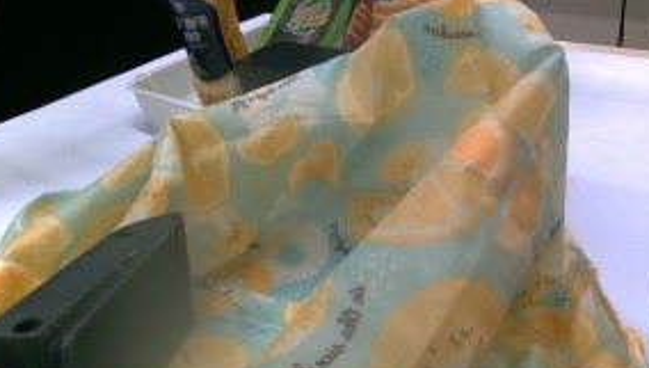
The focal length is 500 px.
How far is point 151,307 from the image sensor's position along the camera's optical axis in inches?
3.01

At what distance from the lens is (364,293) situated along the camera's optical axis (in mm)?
110

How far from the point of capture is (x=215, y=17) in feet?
1.301

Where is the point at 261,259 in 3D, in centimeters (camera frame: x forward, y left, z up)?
(26.2, 3.2, -3.9)

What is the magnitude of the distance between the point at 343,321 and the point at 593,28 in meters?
1.518

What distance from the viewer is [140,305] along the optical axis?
0.073 m

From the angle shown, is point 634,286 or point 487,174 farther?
point 634,286

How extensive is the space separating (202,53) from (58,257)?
23.9cm

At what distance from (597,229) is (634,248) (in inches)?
0.82

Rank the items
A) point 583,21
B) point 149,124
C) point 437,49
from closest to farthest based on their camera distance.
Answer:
point 437,49 → point 149,124 → point 583,21

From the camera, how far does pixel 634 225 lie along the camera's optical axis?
25.0cm

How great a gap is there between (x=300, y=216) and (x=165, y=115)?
0.237 meters

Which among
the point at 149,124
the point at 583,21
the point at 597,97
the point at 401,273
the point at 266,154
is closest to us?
the point at 401,273

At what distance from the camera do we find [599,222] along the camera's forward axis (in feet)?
0.844

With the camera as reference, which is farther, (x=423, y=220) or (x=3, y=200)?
(x=3, y=200)

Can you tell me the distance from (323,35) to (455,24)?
1.138 feet

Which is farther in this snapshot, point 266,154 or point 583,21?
point 583,21

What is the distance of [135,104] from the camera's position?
0.547 meters

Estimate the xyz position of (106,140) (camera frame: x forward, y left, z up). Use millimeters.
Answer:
(485, 200, 40)

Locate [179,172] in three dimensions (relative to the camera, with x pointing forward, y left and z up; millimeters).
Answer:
(228, 63, 5)

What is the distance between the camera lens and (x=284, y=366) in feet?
0.365

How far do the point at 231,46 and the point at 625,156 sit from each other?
30.3 centimetres

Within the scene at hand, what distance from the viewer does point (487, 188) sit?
4.30 inches
